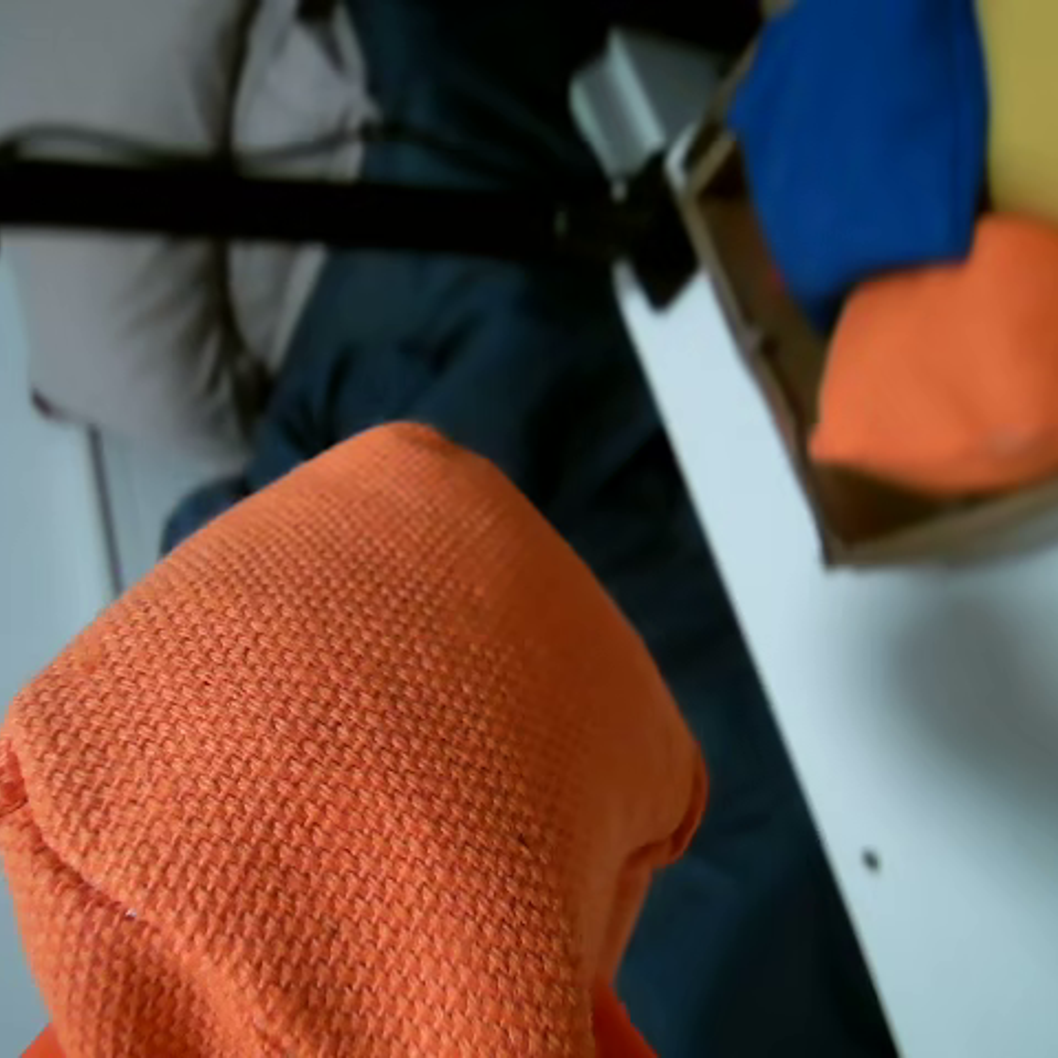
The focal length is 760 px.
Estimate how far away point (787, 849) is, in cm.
35.6
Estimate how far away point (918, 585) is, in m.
0.28
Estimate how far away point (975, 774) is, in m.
0.27
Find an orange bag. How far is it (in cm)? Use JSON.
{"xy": [990, 373], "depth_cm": 16.3}
